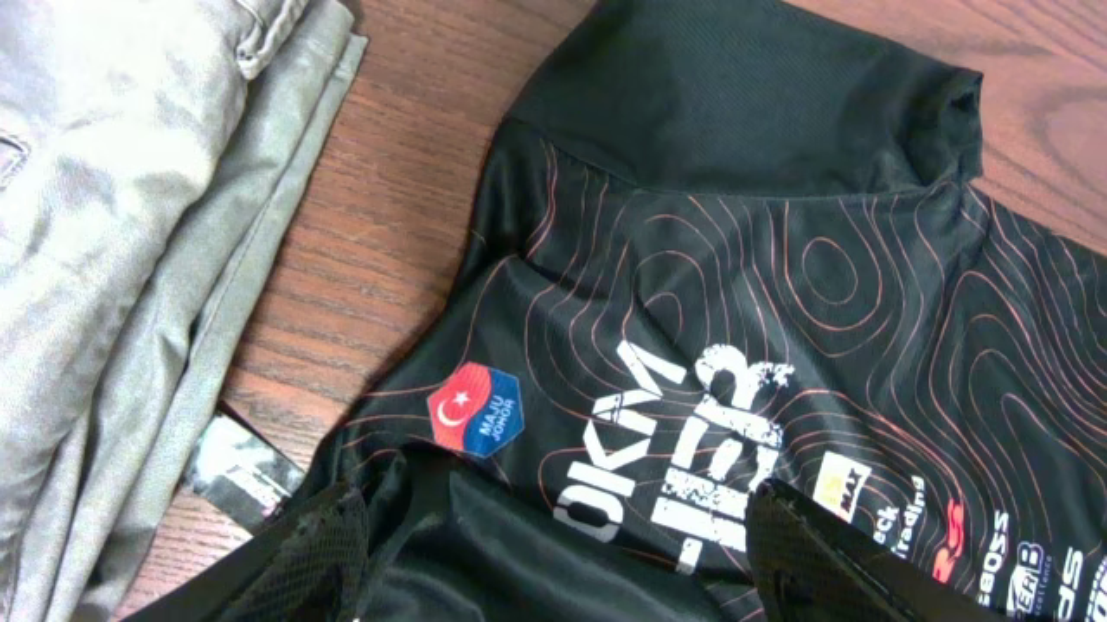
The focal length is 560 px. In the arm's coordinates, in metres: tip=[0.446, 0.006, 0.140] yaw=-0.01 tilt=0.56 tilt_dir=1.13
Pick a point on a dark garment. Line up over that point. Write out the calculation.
Dark garment: at (755, 301)
Where the gripper would land: (470, 411)
Offset right in the image ~ 0.137 m
Offset up in the image ~ 0.048 m
Image right, in the arm's axes = (cos(yaw), sin(yaw)) = (cos(-0.01), sin(-0.01)) = (1.000, -0.010)
Image up, in the arm's axes = (-sin(yaw), cos(yaw)) = (0.010, 1.000)
Move = offset right * image right + offset up * image up = 0.137 * (1.000, -0.010) + 0.048 * (0.010, 1.000) = (0.137, 0.047) m
Goal = tip + move = (0.446, 0.006) + (0.137, 0.047) = (0.583, 0.053) m
Distance to move = sqrt(0.137**2 + 0.047**2) = 0.145 m
Lined up to begin with (within 0.02 m)? 0.145 >= 0.02, so no
